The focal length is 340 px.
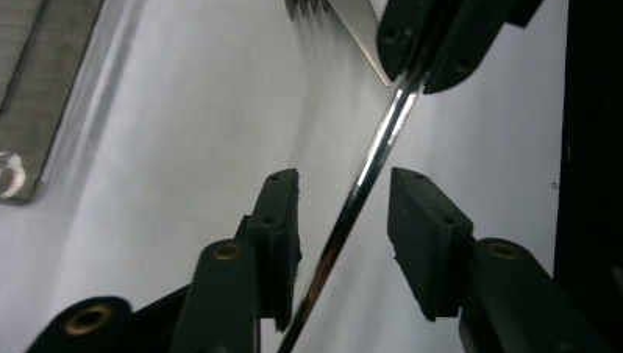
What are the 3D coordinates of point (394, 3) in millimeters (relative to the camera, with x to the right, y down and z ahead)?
(17, -36, 70)

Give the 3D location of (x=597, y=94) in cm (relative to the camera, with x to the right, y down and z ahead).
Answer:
(17.9, -5.1, 20.7)

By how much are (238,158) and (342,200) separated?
0.055 metres

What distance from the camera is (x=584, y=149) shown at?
0.210 meters

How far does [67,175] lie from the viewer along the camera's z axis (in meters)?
0.177

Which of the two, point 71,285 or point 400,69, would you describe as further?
point 71,285

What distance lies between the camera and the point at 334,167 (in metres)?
0.160

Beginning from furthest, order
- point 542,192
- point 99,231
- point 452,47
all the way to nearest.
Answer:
point 99,231 → point 542,192 → point 452,47

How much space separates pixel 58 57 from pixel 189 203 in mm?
103

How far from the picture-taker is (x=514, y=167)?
0.493 ft

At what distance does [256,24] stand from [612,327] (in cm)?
25.7

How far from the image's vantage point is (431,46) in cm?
7.5

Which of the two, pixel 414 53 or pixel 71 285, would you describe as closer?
pixel 414 53

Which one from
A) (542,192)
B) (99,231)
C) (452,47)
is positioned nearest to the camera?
(452,47)

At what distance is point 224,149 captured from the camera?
170mm

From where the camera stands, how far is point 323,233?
0.154 m

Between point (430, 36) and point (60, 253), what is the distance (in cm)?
19.0

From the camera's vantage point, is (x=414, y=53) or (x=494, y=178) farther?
(x=494, y=178)

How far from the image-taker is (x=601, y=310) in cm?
18.7

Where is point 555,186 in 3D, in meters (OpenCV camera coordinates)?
(0.107, 0.005, 0.146)

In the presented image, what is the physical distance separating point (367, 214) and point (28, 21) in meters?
0.180

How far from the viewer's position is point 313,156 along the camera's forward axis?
16.3 cm

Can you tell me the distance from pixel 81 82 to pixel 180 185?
88 mm
